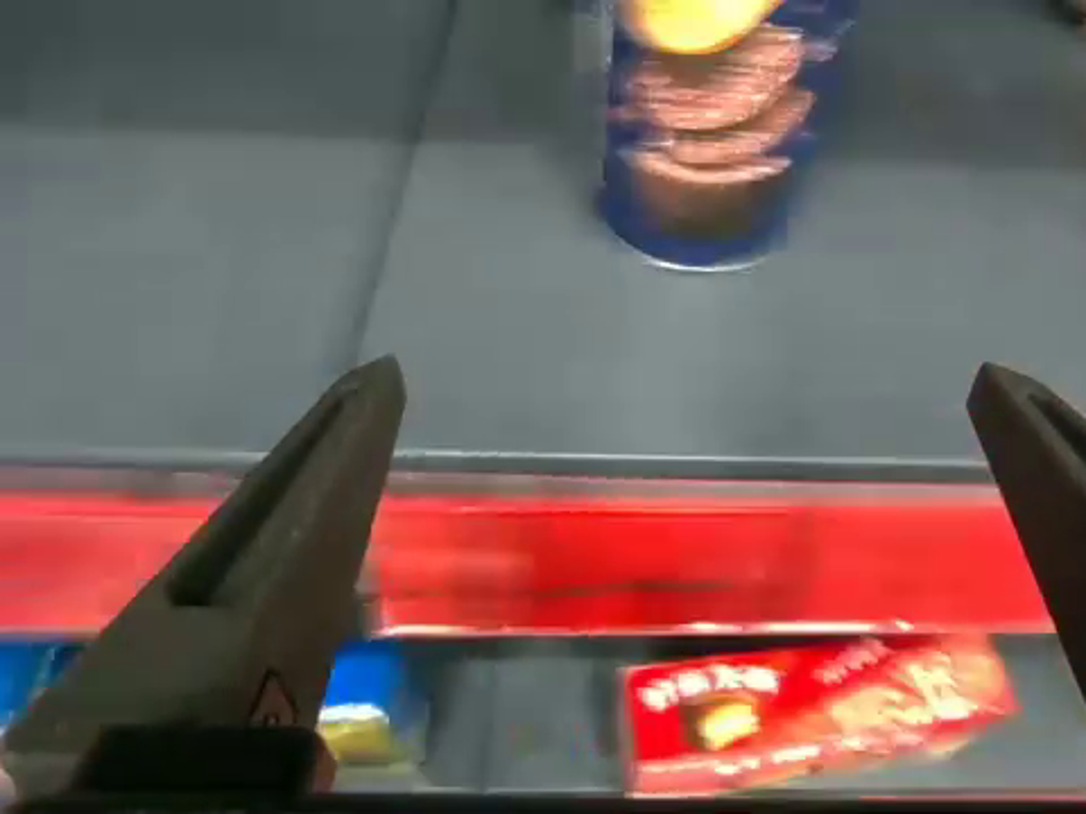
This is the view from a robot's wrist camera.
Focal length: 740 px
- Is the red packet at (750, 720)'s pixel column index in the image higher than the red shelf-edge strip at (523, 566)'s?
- yes
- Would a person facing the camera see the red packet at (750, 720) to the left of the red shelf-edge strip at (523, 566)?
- yes
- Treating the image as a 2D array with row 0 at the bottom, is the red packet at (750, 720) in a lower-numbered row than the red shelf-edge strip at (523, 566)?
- yes
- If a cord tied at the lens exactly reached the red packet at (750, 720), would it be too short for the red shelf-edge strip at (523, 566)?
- no
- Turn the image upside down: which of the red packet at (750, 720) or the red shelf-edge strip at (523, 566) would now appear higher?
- the red packet
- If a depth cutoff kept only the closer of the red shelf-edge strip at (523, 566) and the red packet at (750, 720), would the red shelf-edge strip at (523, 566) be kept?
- yes
